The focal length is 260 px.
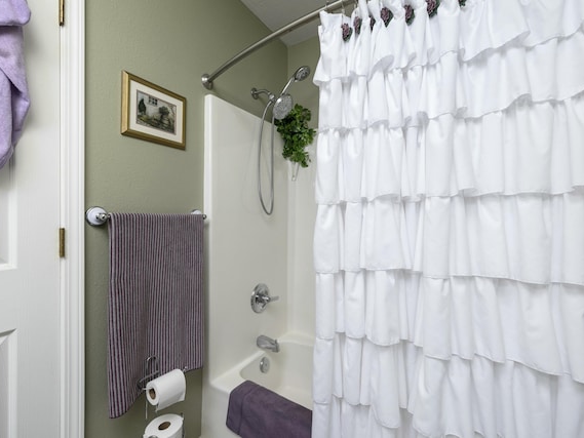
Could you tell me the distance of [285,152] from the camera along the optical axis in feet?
5.65

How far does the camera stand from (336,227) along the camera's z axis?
91cm

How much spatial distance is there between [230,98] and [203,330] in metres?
1.17

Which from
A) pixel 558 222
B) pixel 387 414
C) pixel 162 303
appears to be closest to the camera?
pixel 558 222

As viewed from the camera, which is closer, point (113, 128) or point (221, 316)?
point (113, 128)

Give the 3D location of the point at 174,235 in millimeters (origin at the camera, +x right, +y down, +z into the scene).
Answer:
(-459, 64, 993)

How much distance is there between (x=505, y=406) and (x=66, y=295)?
1.28m

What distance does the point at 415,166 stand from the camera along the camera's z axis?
2.69ft

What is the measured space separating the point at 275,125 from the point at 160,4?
0.81 metres

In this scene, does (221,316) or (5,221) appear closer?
(5,221)

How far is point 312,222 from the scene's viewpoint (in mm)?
1756

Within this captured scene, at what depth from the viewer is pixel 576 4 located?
0.62m

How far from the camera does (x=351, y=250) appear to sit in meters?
0.87

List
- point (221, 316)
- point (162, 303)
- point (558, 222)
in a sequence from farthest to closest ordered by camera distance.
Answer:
point (221, 316), point (162, 303), point (558, 222)

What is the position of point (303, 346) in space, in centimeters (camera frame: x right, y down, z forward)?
(7, 82, 166)

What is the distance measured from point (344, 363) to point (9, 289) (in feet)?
3.31

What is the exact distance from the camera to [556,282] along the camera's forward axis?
0.65 metres

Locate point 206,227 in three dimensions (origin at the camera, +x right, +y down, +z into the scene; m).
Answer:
(-0.41, 0.04, 1.23)

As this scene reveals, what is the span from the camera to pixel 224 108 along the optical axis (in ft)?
4.23

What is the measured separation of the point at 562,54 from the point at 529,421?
918 millimetres

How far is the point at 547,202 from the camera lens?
687mm

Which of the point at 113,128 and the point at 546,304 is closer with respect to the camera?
the point at 546,304

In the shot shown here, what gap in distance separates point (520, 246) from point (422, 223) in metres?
0.23
